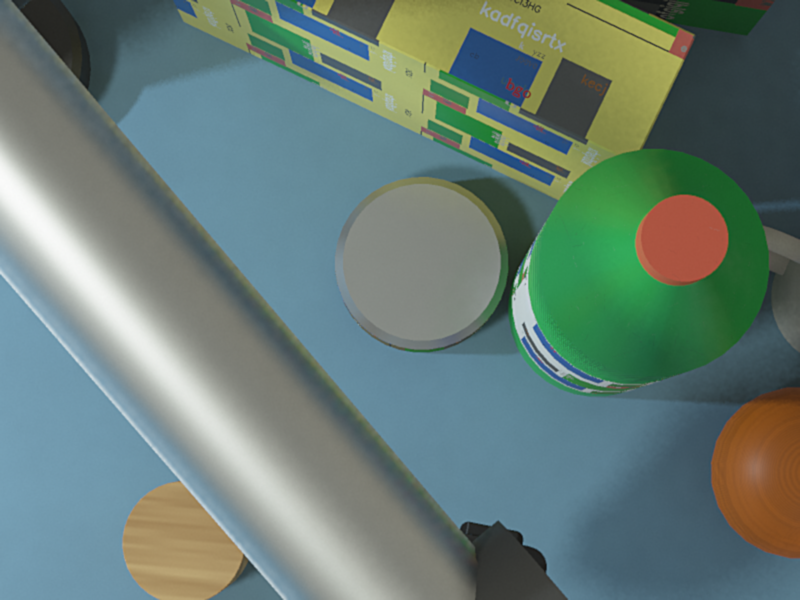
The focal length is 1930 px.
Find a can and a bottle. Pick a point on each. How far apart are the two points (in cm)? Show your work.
Can: at (421, 264), depth: about 94.0 cm
Bottle: at (639, 274), depth: about 68.8 cm
Offset across the image: about 7.5 cm
Depth offset = 94.0 - 68.8 = 25.2 cm
Total distance = sqrt(offset across the image^2 + depth offset^2) = sqrt(7.5^2 + 25.2^2) = 26.3 cm
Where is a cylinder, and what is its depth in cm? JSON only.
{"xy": [179, 547], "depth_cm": 91.7}
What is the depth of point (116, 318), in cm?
53.1
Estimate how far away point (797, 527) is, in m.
0.896
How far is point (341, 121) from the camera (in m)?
0.982
